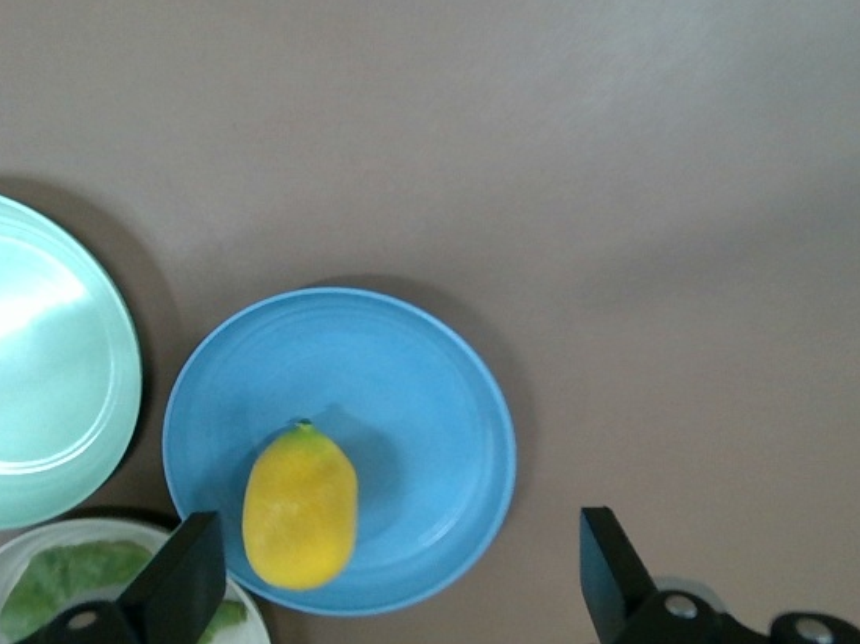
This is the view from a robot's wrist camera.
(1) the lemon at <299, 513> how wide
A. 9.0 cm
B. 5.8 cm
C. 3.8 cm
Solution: B
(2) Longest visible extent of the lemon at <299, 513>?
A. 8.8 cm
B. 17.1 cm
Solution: A
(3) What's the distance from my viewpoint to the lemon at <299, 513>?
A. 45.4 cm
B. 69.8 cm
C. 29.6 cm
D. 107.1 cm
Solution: C
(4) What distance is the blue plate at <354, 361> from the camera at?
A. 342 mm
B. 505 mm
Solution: A
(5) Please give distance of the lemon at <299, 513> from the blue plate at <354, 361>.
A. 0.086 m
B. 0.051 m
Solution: A
